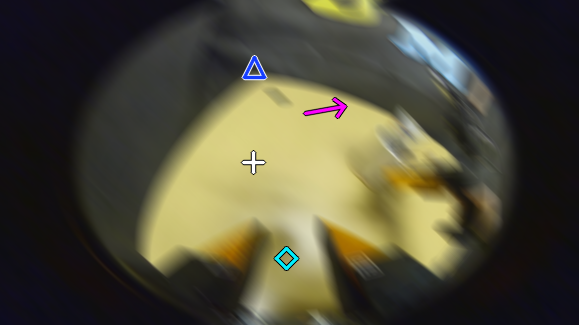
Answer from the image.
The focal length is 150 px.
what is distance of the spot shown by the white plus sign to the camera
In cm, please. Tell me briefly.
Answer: 30.7 centimetres from the camera.
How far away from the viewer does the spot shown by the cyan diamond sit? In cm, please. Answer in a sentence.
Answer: It's 21.2 centimetres away.
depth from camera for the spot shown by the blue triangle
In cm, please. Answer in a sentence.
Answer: It's about 50.3 centimetres away.
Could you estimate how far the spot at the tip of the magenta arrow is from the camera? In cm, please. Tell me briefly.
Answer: Around 45.6 centimetres.
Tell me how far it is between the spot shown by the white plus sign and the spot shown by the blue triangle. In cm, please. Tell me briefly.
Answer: About 54.3 centimetres apart.
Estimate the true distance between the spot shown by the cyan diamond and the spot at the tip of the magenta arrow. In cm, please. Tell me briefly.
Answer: Roughly 53.5 centimetres in a straight line.
